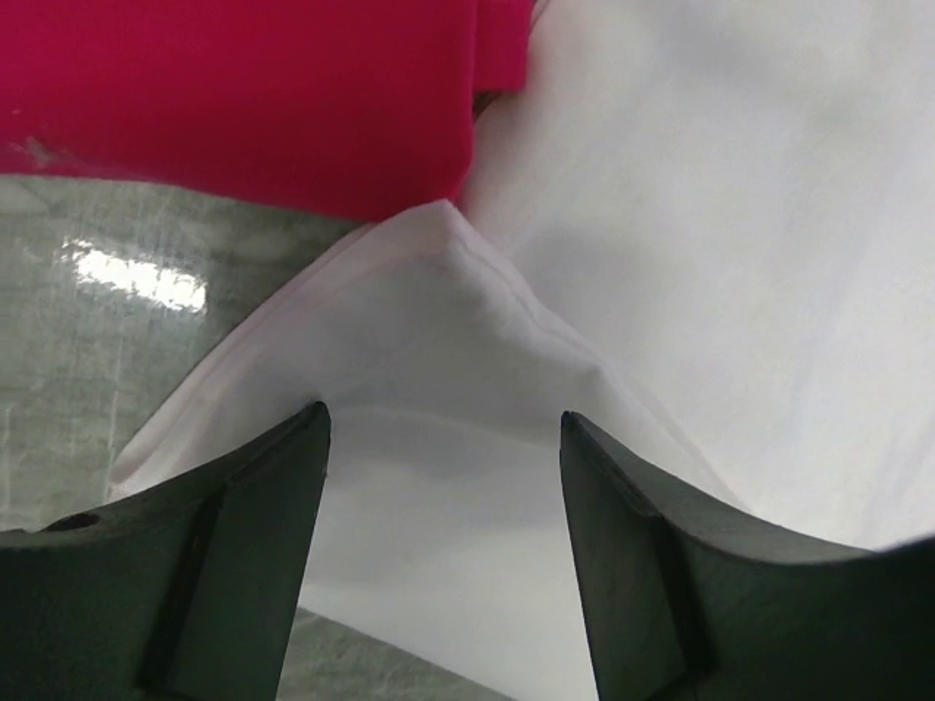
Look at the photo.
Question: How far past the fingertips, in the pointing direction, is the white cloth @ (x=699, y=200), in inches?
Answer: 2.0

Question: Checking alignment with the white cloth @ (x=699, y=200): does the arm go left or right?
Answer: right

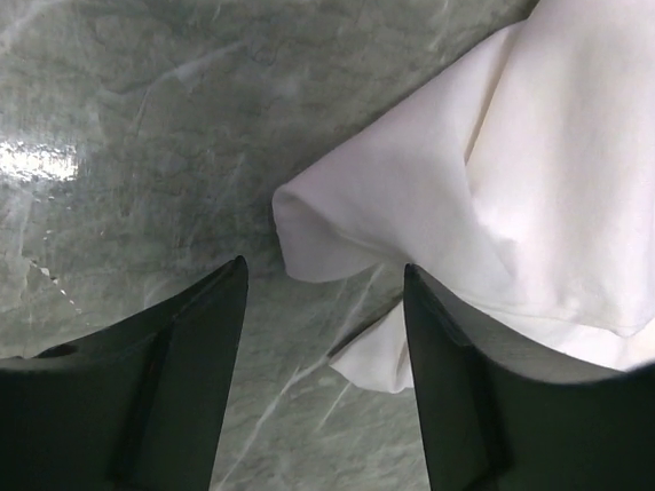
Question: How far past the fingertips, in the pointing direction, is the white cloth @ (x=541, y=176), in inches?
Answer: 1.3

Question: Checking alignment with the white cloth @ (x=541, y=176): does the arm go left or right?
Answer: right

